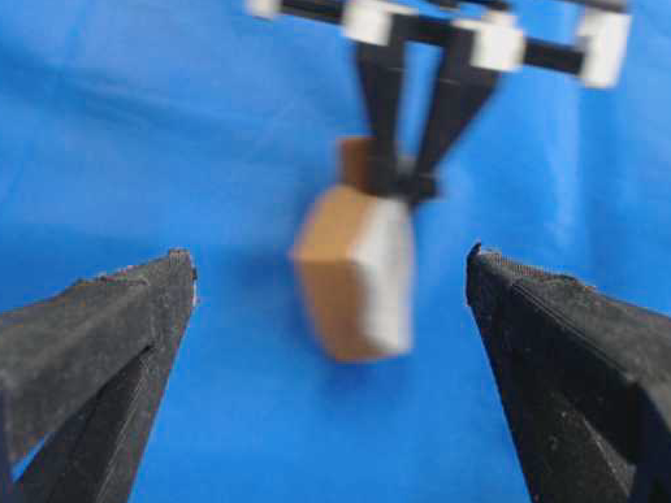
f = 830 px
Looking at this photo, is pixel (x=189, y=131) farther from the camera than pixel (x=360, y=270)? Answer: Yes
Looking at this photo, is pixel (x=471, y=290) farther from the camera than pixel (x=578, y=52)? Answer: No
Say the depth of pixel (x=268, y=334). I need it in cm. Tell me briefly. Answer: Maybe 35.4 cm.
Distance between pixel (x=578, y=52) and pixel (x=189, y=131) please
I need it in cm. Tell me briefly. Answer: About 19.3 cm.
